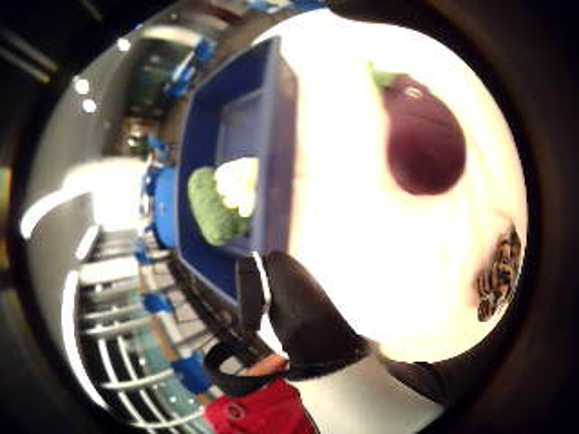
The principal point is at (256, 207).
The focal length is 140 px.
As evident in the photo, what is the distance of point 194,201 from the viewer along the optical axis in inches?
9.13

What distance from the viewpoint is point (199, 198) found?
0.224m

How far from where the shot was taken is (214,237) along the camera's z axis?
8.24 inches

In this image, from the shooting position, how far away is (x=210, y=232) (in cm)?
21.1

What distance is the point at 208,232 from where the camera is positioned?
0.700 feet

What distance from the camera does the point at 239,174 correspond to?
200 millimetres
